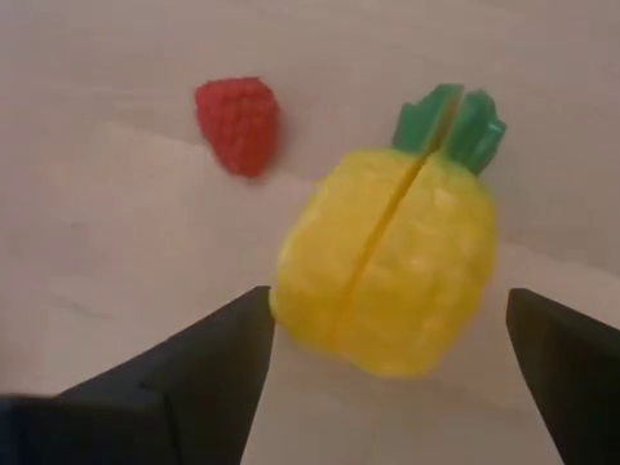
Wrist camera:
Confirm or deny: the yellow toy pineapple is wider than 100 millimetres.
nope
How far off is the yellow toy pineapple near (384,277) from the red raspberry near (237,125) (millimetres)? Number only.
63
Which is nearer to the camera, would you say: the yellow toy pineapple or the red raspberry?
yellow toy pineapple
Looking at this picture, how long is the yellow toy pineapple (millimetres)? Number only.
72
